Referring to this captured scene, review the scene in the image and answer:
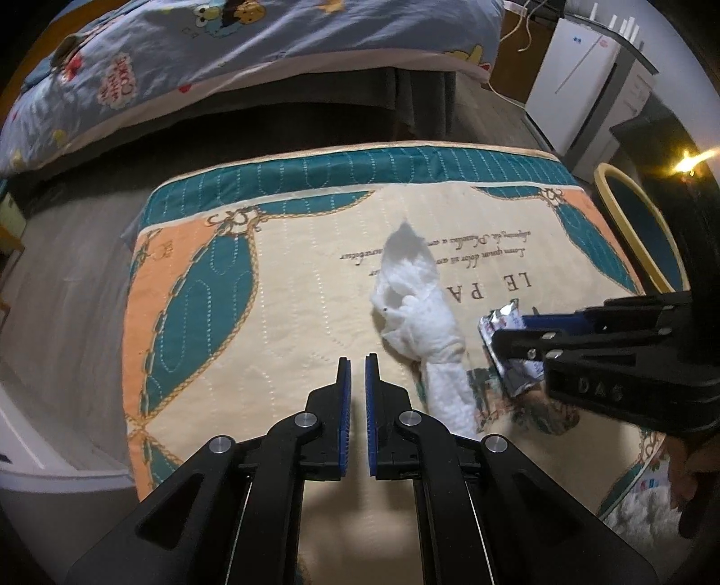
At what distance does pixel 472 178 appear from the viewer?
9.46 inches

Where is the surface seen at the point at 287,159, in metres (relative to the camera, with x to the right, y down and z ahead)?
(-0.065, -0.122, 0.218)

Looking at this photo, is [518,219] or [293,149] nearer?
[518,219]

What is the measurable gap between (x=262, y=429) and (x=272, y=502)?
9.8 cm

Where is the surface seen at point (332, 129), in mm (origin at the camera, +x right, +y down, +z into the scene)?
(-75, -447, 638)

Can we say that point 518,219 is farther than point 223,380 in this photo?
Yes

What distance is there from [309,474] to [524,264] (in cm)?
21.4

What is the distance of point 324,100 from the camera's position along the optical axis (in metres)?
0.44

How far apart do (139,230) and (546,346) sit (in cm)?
31.2

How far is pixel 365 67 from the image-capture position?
33.7cm

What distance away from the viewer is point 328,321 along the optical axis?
16.7cm

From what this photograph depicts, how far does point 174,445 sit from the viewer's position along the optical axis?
0.12 meters

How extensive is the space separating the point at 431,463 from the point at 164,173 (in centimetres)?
81.3

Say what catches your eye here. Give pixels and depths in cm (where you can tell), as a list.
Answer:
- crumpled white tissue [419,311]: 14.7 cm
- white cabinet [581,81]
- cartoon-print quilt [225,59]
- yellow-rimmed bin [639,221]

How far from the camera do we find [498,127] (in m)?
0.78

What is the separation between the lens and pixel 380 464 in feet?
0.22

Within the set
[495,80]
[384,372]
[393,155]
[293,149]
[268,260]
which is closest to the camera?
[384,372]

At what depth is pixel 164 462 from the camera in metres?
0.11
